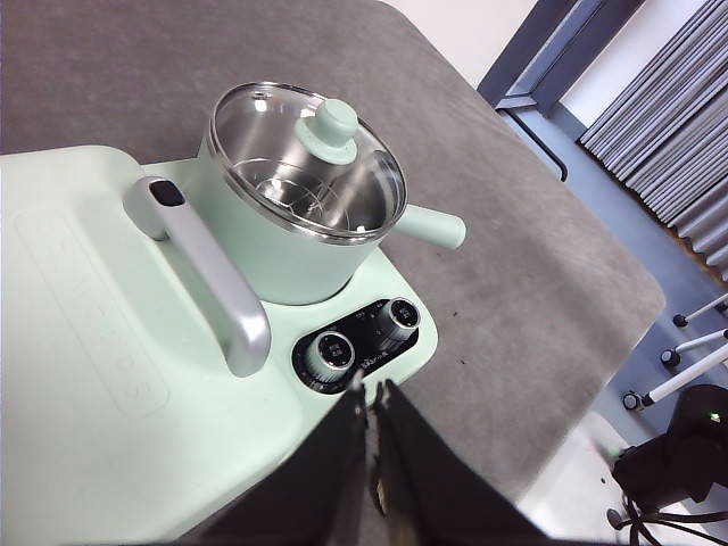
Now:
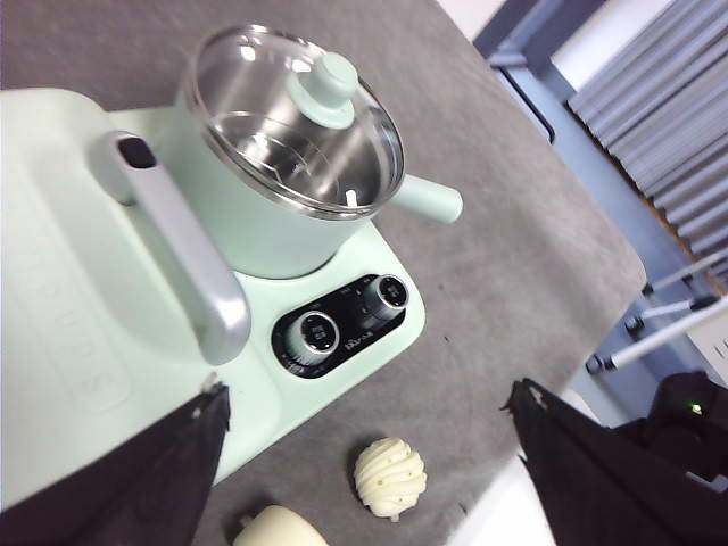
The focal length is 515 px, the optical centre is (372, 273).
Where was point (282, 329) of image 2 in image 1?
[301, 349]
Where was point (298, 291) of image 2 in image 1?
[316, 316]
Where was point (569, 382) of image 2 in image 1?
[591, 404]
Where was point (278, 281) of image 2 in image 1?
[297, 307]
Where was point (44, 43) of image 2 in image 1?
[84, 110]
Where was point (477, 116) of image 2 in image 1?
[482, 154]
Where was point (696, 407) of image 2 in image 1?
[715, 416]
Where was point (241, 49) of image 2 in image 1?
[255, 103]
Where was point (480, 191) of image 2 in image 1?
[489, 223]
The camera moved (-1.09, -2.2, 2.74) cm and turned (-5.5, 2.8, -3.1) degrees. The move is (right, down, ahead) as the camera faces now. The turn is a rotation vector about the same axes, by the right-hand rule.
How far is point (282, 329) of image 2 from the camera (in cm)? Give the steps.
Same point in image 1: (301, 349)
Lens distortion: small
Without the rotation = (301, 349) rotated by (5.5, -2.8, 3.1) degrees = (273, 295)
Disparity in y = 295 − 329 = -34 px
Pixels from centre = 295 − 273 = 22 px
Depth = (focal length × move down − pixels from centre × move ahead) ÷ disparity = (515 × (-2.2) − 22 × 2.74) ÷ (-34) = (-1133 − 60.28) ÷ (-34) = -1193.28 ÷ (-34) = 35.1 cm
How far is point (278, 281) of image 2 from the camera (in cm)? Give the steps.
Same point in image 1: (297, 307)
Lens distortion: small
Without the rotation = (297, 307) rotated by (5.5, -2.8, 3.1) degrees = (271, 253)
Disparity in y = 253 − 281 = -28 px
Pixels from centre = 253 − 273 = -20 px
Depth = (focal length × move down − pixels from centre × move ahead) ÷ disparity = (515 × (-2.2) − (-20) × 2.74) ÷ (-28) = (-1133 − (-54.8)) ÷ (-28) = -1078.2 ÷ (-28) = 38.5 cm
